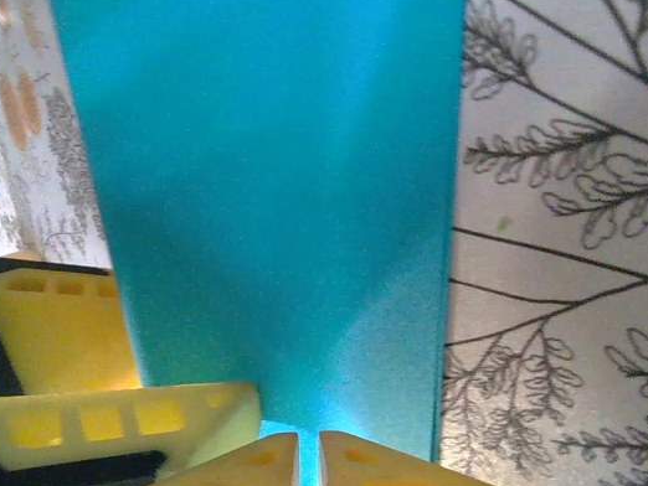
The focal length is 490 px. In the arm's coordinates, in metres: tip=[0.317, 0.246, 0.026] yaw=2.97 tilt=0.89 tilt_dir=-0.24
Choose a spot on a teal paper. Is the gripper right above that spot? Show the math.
Teal paper: at (267, 115)
Spot straight below the gripper: (348, 431)
Offset right in the picture ≈ -0.019 m
Offset up in the picture ≈ 0.061 m
Picture right, in the arm's axes = (cos(yaw), sin(yaw)) = (cos(2.97), sin(2.97)) = (-0.985, 0.171)
Picture up, in the arm's axes = (-sin(yaw), cos(yaw)) = (-0.171, -0.985)
Move = offset right × picture right + offset up × picture up = -0.019 × (-0.985, 0.171) + 0.061 × (-0.171, -0.985) = (0.008, -0.063) m
New position = tip + move = (0.317, 0.246) + (0.008, -0.063) = (0.325, 0.183) m
Distance to move = √(0.008² + (-0.063)²) = 0.064 m
Lined up (within 0.02 m)? 0.064 ≥ 0.02, so no
